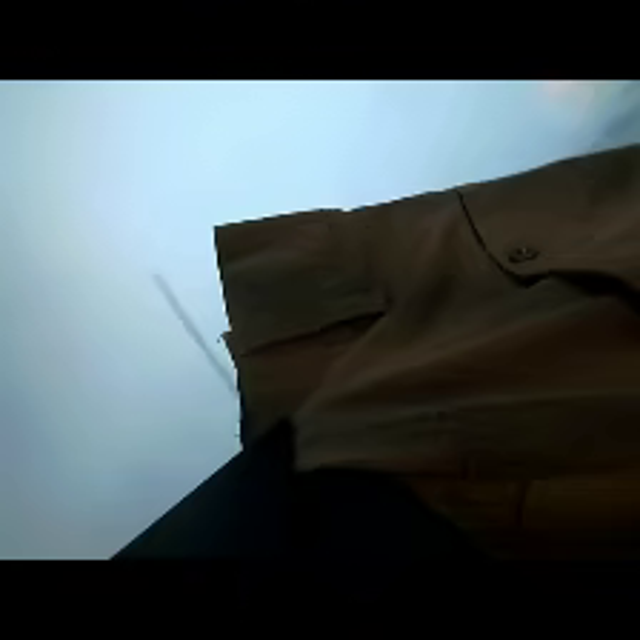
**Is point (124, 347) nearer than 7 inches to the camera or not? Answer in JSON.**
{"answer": false}

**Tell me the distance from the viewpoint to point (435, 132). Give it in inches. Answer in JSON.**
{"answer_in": 9.7}

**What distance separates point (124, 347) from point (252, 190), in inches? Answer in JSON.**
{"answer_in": 3.3}

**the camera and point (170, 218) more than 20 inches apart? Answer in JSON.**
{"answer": false}

